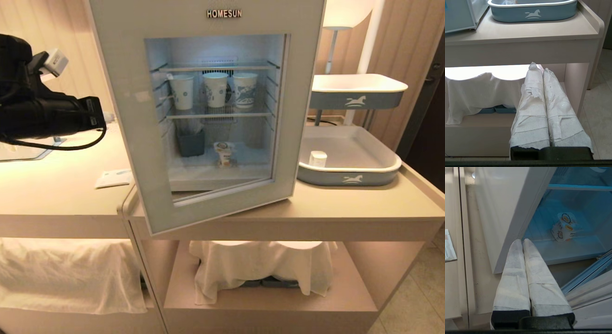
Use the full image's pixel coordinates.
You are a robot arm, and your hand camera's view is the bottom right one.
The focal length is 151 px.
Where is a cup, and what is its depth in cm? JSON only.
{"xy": [565, 228], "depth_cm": 38.7}
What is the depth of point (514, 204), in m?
0.184
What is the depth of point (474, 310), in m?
0.325
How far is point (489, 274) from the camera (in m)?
0.398
